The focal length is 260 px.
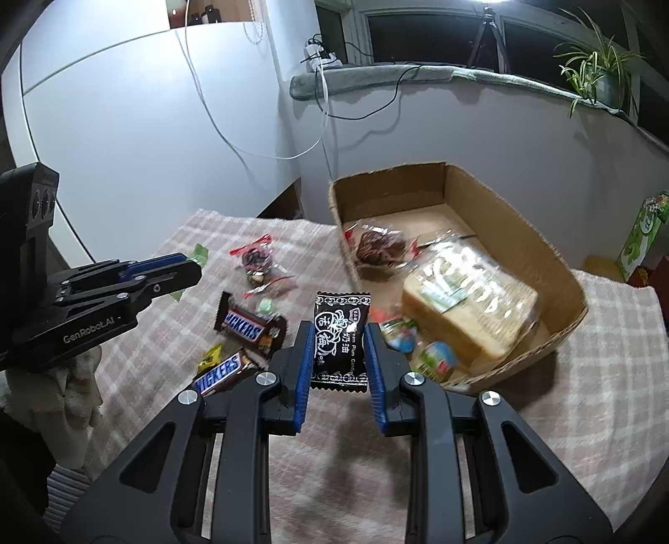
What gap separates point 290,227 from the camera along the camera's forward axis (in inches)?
13.42

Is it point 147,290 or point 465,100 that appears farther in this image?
point 465,100

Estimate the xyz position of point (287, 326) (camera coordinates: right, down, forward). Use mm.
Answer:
(-42, 53, 214)

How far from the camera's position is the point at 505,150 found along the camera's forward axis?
1.562ft

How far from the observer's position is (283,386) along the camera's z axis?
0.245 feet

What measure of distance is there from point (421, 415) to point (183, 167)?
1.729ft

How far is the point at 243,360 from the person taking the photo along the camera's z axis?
0.624ft

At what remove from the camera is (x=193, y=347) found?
0.225 m

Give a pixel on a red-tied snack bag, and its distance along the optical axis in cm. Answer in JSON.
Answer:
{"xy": [255, 260], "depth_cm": 27.0}

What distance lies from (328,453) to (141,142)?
0.501 m

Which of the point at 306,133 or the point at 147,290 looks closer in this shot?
the point at 147,290

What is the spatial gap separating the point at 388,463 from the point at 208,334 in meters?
0.207

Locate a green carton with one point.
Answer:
[644, 238]

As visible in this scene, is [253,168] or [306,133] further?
[306,133]

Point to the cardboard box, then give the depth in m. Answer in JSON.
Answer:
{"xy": [556, 260], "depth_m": 0.161}

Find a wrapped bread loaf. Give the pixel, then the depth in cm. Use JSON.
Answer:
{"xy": [468, 301], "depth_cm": 17.3}

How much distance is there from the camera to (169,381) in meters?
0.195

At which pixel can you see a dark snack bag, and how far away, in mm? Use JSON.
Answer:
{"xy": [376, 247], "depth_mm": 234}

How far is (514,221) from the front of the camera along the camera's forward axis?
20.9 centimetres

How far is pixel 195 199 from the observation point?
0.455m

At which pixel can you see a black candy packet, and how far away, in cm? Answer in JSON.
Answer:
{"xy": [341, 339], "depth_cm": 11.5}

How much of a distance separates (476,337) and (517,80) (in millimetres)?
578

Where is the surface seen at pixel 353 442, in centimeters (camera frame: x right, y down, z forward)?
(1.2, 12.5, 15.0)
